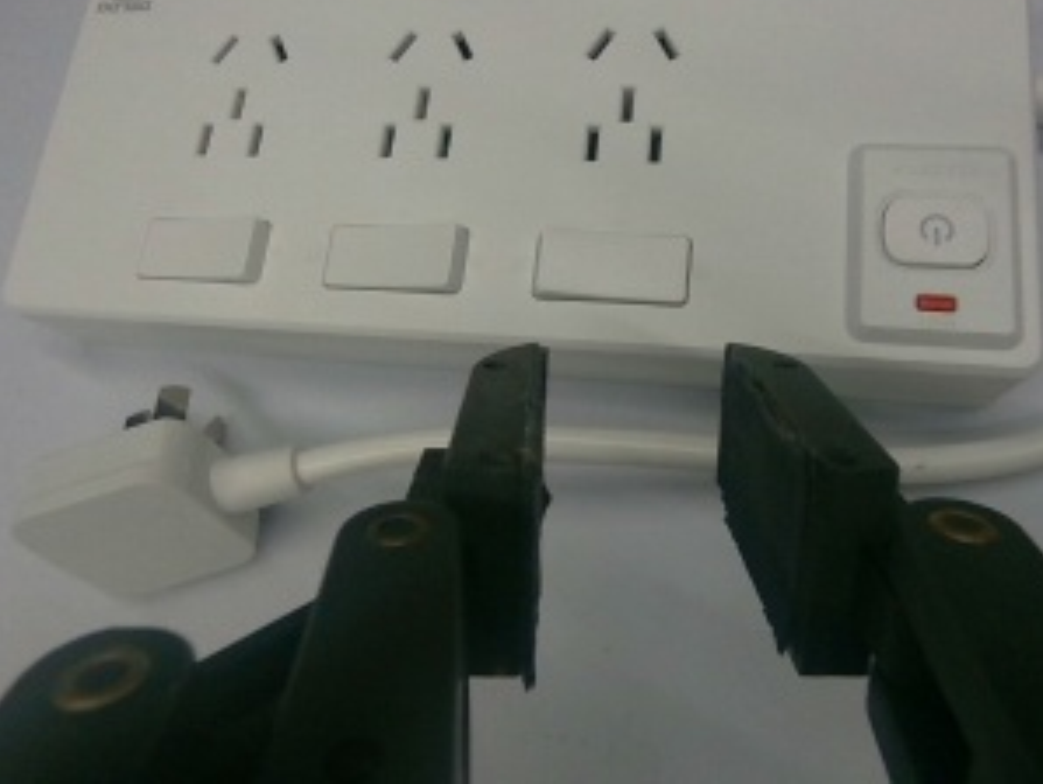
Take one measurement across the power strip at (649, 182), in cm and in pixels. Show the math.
Actual size: about 20.9 cm
Endpoints: (36, 182), (1034, 182)
Size in pixels = 1034 - 36 = 998 px
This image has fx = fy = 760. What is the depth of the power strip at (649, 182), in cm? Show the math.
Distance = focal length * actual size / size in pixels = 760 * 20.9 / 998 = 15.9 cm
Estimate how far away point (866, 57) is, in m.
0.15
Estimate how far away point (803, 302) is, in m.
0.14
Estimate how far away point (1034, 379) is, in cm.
15.0
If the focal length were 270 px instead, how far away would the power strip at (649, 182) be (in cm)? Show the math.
Distance = focal length * actual size / size in pixels = 270 * 20.9 / 998 = 5.7 cm
